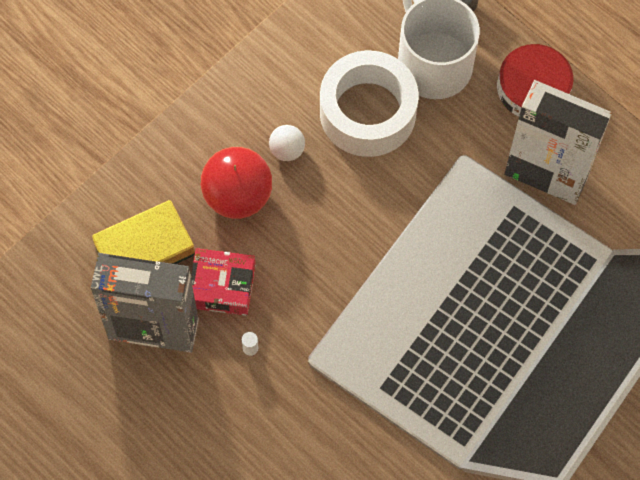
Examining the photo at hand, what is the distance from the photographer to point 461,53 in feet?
6.77

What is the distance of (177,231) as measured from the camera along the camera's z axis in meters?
1.95

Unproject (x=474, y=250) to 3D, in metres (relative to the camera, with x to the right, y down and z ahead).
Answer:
(0.172, 0.012, 1.966)

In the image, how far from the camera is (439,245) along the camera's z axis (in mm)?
1968

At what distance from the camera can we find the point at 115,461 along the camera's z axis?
188.9cm

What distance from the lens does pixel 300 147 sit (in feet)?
6.53

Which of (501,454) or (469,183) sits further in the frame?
(469,183)

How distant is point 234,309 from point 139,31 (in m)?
1.02

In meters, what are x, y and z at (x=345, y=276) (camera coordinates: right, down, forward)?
(0.028, 0.041, 1.967)

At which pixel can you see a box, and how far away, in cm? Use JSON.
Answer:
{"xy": [556, 142], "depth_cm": 188.2}

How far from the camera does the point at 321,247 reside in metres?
1.98

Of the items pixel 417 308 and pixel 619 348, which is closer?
pixel 619 348

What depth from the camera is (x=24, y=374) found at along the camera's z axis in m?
1.92

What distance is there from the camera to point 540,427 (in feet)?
5.94

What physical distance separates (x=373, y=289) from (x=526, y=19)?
103.5 centimetres

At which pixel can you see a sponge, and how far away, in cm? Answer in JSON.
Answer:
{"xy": [148, 237], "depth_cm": 195.2}

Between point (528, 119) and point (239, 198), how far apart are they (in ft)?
1.07

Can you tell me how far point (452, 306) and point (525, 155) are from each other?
0.18 meters
